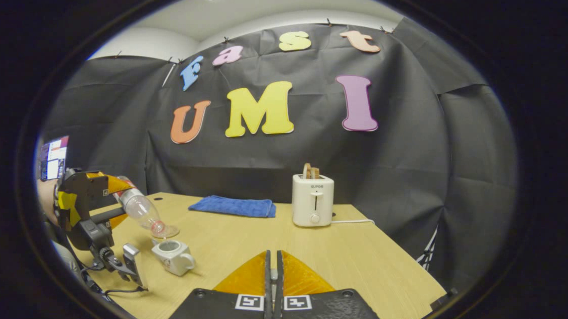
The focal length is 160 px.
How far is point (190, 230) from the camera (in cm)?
42.3
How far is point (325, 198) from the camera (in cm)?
45.7
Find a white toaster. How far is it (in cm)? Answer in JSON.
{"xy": [311, 201], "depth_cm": 46.3}
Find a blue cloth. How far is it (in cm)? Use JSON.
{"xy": [242, 207], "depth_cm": 63.2}
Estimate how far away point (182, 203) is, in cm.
68.1
